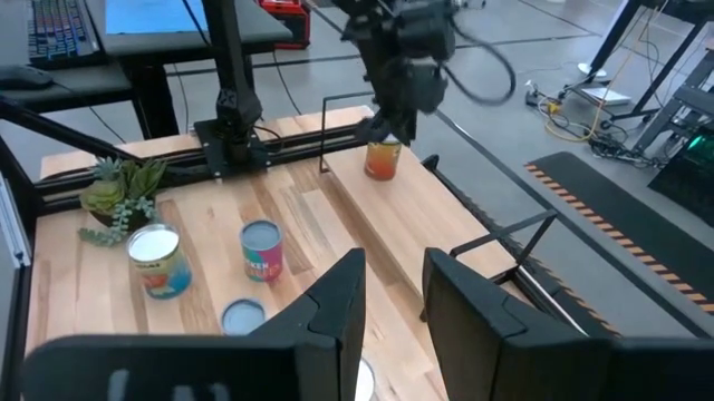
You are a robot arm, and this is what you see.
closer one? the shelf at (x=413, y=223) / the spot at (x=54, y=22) the shelf at (x=413, y=223)
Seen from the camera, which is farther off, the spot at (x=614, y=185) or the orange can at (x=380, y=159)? the spot at (x=614, y=185)
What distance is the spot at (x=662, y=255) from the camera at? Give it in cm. 201.3 cm
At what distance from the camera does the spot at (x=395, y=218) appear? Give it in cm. 68.4 cm
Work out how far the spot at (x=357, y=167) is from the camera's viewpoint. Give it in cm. 77.9 cm
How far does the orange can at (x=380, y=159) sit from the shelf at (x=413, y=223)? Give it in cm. 14.7 cm
